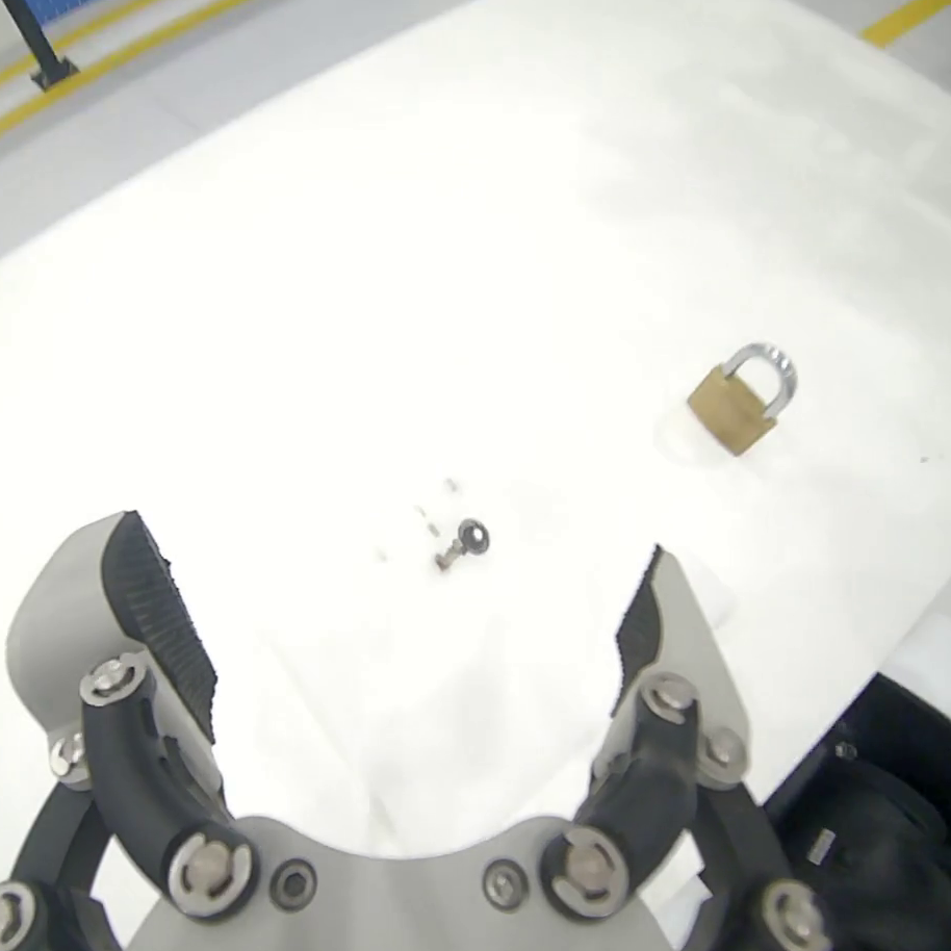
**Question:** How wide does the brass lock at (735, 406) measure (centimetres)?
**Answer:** 5.5

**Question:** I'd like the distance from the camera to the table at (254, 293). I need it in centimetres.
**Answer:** 34.1

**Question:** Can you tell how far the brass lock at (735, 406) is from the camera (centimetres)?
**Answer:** 26.7

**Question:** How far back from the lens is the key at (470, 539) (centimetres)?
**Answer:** 27.2

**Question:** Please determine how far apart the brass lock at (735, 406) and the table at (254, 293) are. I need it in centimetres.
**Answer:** 31.2

